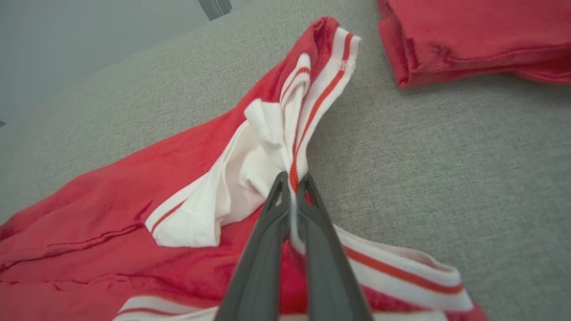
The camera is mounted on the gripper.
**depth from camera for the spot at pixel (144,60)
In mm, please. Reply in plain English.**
The spot at pixel (144,60) appears at a camera distance of 274 millimetres.

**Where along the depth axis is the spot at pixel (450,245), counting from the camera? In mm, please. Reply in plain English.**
The spot at pixel (450,245) lies at roughly 101 millimetres from the camera.

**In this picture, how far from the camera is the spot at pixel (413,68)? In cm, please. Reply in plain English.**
The distance from the camera to the spot at pixel (413,68) is 11.8 centimetres.

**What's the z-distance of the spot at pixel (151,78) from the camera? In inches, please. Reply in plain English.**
From the viewpoint of this photo, the spot at pixel (151,78) is 9.6 inches away.

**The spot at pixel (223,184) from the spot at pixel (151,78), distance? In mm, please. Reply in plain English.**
The estimated distance from the spot at pixel (151,78) to the spot at pixel (223,184) is 203 millimetres.

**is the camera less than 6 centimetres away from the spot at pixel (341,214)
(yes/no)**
no

